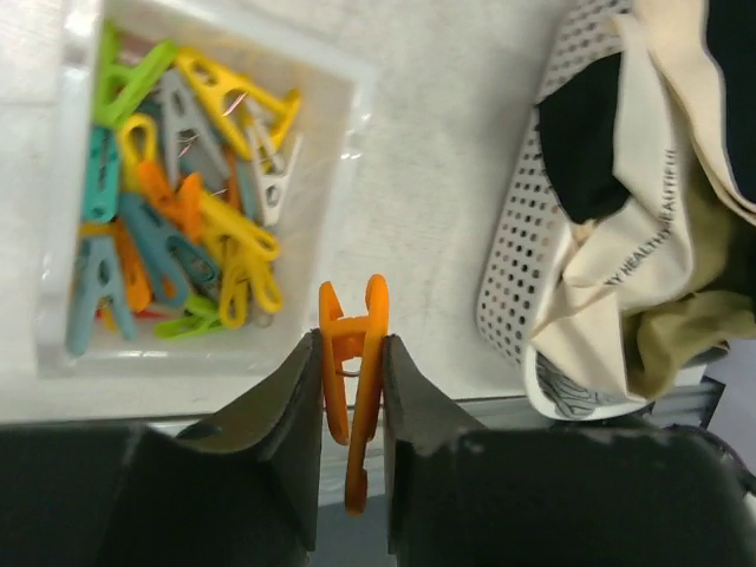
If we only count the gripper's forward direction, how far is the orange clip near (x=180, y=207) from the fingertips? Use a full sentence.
Ignoring sideways offset, the orange clip near (x=180, y=207) is ahead of the fingertips along the tool axis by 0.087 metres.
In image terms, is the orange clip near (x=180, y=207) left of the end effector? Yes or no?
yes
